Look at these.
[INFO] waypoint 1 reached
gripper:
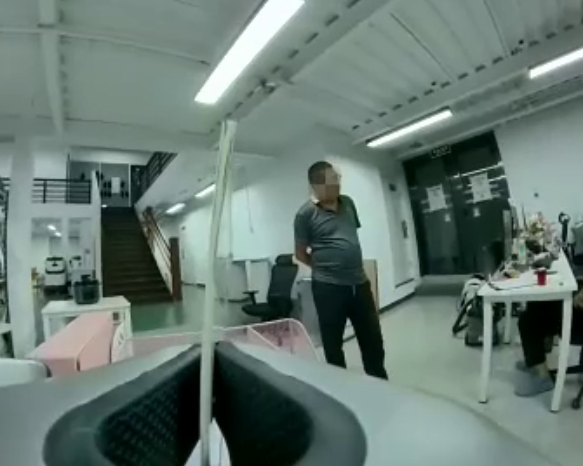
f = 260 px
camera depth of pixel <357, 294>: 1.80 m
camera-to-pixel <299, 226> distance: 1.85 m
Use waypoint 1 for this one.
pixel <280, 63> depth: 2.23 m
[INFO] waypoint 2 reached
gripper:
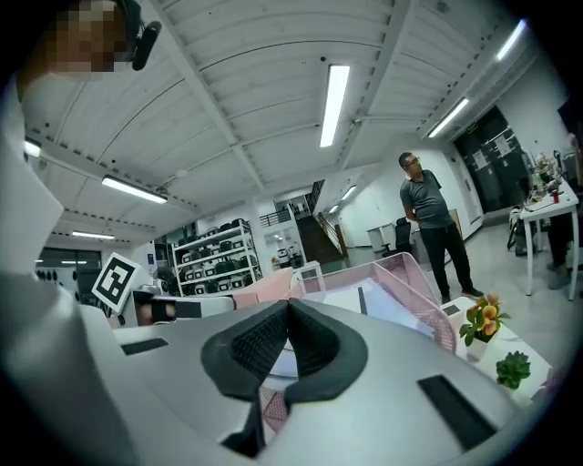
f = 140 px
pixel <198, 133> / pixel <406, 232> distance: 3.96 m
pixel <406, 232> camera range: 2.32 m
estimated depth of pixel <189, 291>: 2.85 m
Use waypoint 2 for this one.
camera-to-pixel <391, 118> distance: 1.79 m
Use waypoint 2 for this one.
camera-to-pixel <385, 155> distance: 2.80 m
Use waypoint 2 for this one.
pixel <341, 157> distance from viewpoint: 2.88 m
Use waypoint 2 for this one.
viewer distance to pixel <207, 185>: 2.62 m
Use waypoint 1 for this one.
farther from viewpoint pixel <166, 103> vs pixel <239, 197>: Pixel <239, 197>
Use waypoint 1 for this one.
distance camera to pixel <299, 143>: 3.84 m
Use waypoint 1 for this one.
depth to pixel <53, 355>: 0.19 m
